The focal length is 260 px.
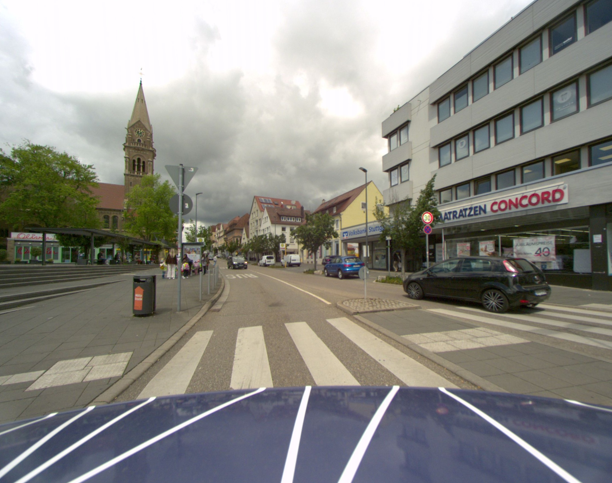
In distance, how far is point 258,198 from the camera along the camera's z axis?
71.2 meters

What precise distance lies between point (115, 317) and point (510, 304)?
9944mm

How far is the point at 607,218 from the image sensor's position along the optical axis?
33.0 ft

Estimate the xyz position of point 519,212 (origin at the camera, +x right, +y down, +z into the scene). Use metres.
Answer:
(10.47, -1.41, 12.70)

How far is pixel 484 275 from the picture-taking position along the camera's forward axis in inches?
258

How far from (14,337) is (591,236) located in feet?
60.1

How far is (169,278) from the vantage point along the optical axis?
15805mm

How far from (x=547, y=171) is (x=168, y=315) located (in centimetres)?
1946

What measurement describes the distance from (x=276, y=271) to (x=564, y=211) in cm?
2253

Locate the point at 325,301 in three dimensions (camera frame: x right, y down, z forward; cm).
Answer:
(69, 216, 923)

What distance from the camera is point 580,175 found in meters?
10.7

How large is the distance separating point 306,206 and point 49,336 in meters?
70.5

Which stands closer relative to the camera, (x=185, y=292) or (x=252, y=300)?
(x=252, y=300)

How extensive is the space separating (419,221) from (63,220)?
55786mm

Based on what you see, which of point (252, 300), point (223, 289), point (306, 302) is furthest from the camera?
point (223, 289)

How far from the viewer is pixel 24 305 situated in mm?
7319

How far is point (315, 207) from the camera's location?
56.1 metres

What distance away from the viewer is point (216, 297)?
1006cm

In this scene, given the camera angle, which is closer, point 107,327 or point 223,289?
point 107,327

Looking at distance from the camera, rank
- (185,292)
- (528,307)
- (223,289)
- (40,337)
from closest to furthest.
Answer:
(40,337), (528,307), (185,292), (223,289)

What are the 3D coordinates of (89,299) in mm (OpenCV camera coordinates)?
(-7693, 2057, 9189)

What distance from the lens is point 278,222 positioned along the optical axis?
2301 inches

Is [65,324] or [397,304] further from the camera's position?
[397,304]
